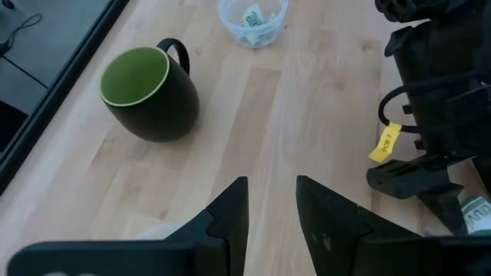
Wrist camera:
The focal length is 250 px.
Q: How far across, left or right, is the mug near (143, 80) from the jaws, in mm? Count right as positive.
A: -138
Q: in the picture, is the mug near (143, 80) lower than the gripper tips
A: no
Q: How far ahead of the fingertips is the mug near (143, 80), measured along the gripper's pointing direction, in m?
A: 0.214
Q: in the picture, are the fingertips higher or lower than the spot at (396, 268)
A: higher
